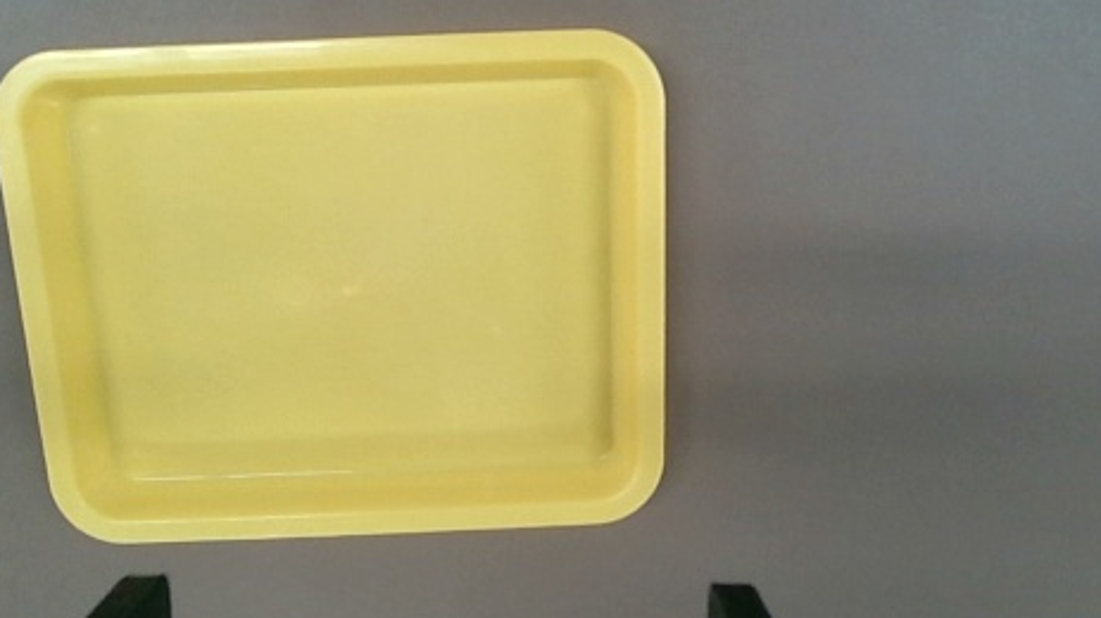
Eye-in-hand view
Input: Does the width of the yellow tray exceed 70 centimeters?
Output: no
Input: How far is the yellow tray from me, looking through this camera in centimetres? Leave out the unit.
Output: 50.4
